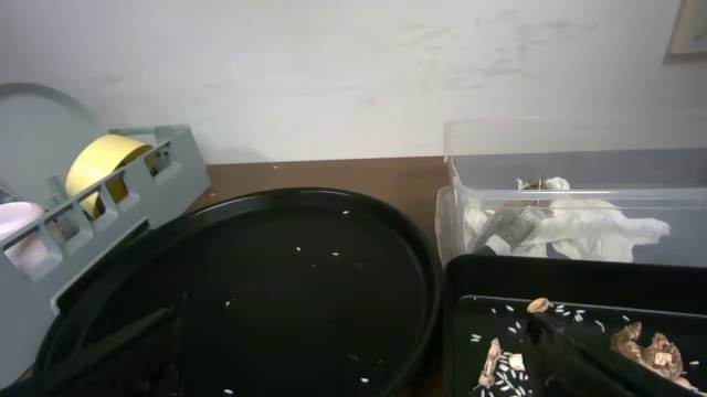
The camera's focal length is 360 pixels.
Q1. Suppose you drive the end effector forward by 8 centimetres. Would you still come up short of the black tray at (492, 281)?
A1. yes

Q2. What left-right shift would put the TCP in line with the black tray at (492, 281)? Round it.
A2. right 12 centimetres

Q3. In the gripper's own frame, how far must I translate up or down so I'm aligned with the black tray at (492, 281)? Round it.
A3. down 13 centimetres

